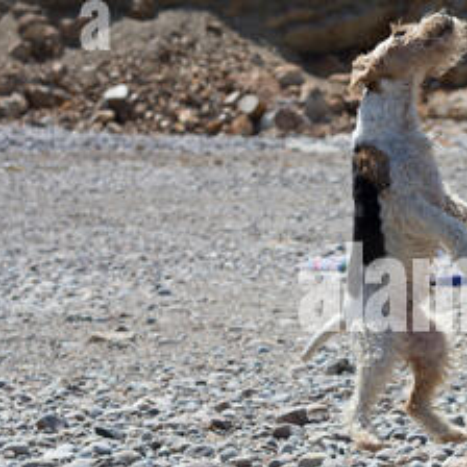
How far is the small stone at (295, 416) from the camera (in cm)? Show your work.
Edges: (276, 417), (309, 417)
True span ≈ 15.7 cm
Span in the image = 309 - 276 = 33 px
Focal length ≈ 2390 px
Depth = focal length · true span / span in the image = 2390 · 15.7 / 33 = 1137.1 cm
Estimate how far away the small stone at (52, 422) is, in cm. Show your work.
Edges: (35, 422), (66, 422)
True span ≈ 14.5 cm
Span in the image = 66 - 35 = 31 px
Depth = focal length · true span / span in the image = 2390 · 14.5 / 31 = 1117.9 cm
